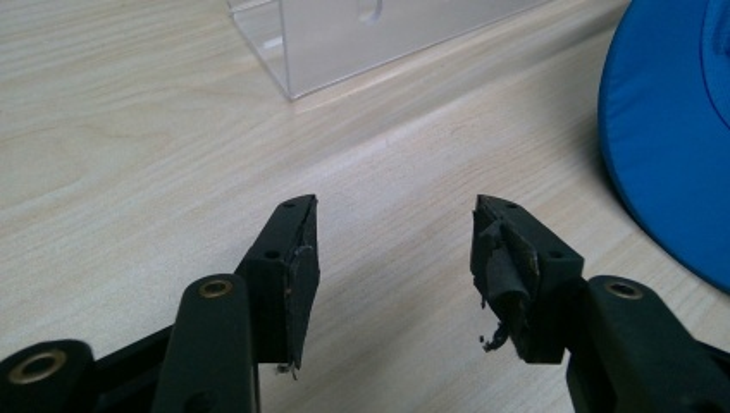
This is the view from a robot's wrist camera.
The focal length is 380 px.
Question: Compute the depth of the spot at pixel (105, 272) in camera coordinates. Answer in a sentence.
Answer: The depth is 12.1 cm.

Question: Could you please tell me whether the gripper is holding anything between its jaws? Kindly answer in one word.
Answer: No

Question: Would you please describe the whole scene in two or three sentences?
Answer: Two black gripper jaws, with some torn dark material on their inner faces, reach in from the bottom of the view and are held apart. Beyond them, a clear plastic object with straight edges is at the top, and part of a bright blue fabric item with a curved edge, which looks like a hat, is at the right. Everything is seen against a pale surface with a wood-grain pattern.

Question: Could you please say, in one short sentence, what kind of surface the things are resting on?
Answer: They are resting on a light surface with a wood-grain pattern.

